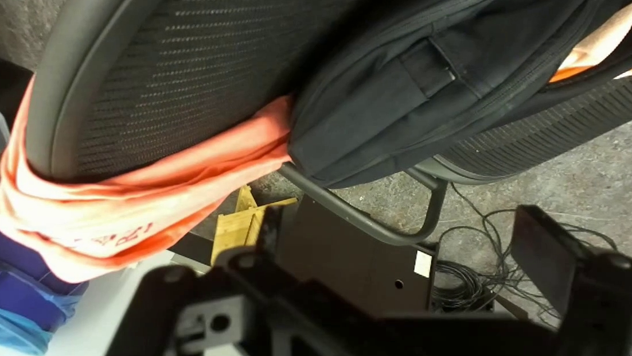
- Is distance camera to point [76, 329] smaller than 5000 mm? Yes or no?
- yes
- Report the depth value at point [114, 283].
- 2341 mm
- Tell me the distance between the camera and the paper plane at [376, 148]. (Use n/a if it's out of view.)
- n/a
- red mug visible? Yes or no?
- no
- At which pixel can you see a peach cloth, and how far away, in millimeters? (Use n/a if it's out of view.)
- [117, 206], 292 mm
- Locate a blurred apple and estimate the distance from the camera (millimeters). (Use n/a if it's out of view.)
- n/a
